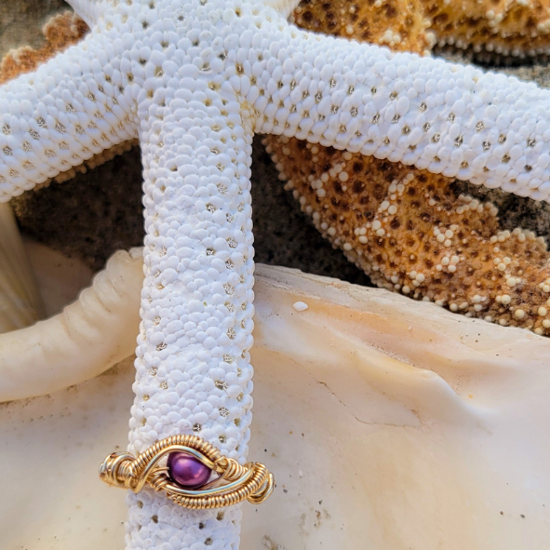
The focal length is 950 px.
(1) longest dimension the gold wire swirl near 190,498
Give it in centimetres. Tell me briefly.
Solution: The overall length of the gold wire swirl near 190,498 works out to 2 centimetres.
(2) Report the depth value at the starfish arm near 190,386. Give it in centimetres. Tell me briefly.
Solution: In camera coordinates, the starfish arm near 190,386 has a depth of 12 centimetres.
